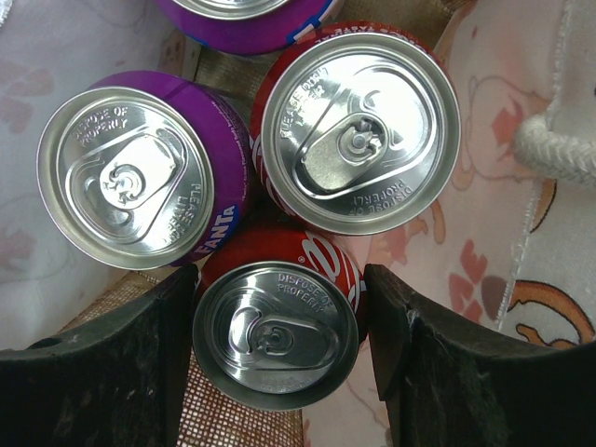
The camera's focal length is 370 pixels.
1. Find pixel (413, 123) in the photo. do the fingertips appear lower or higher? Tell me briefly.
In the photo, the fingertips appear lower than pixel (413, 123).
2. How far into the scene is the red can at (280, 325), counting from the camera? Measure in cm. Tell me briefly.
10.7 cm.
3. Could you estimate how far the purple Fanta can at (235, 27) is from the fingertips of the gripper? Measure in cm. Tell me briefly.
Something like 8.9 cm.
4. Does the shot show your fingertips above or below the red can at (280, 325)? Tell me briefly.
In the shot, the fingertips are above the red can at (280, 325).
